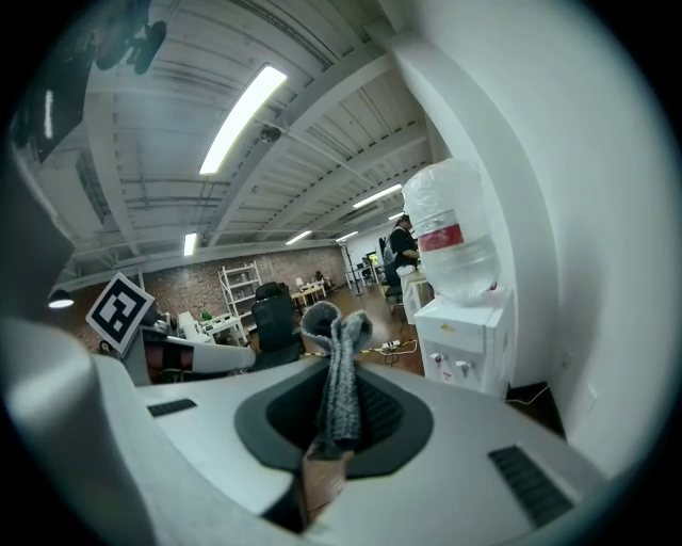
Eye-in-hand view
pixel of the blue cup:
not in this picture
